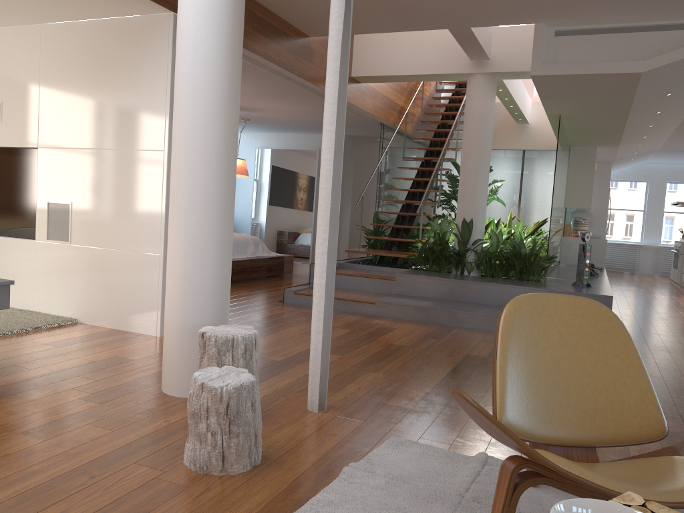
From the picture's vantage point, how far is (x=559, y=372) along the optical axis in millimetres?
1981

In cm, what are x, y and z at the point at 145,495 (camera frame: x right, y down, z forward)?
(-65, 79, 197)

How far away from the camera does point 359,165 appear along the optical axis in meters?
11.8

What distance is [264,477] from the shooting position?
2154 millimetres

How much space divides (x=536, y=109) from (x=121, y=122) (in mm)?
7912

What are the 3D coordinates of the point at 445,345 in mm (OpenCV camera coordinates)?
(808, 689, 4609)

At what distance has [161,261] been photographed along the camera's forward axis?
422cm

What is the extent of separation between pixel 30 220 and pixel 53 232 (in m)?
0.32

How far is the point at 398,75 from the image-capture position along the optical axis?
677 centimetres

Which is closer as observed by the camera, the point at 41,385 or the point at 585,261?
the point at 41,385

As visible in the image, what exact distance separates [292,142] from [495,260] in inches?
222

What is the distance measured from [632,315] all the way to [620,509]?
6748 millimetres

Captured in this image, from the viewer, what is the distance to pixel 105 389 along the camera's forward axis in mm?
3017

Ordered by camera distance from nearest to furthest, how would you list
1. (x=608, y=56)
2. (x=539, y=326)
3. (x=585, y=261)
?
(x=539, y=326)
(x=608, y=56)
(x=585, y=261)

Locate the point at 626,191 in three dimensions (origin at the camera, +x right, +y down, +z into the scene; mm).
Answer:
(6712, -1534, 13956)

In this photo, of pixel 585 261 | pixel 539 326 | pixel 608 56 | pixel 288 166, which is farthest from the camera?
pixel 288 166

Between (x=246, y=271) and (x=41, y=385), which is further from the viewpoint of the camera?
(x=246, y=271)

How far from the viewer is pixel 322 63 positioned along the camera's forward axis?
6.25 m

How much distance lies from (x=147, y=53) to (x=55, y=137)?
1.05 metres

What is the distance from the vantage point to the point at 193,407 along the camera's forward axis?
2.17 metres

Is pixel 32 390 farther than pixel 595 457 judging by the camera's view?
Yes

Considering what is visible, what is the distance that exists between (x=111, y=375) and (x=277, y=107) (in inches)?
219

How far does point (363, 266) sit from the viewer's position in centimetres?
699
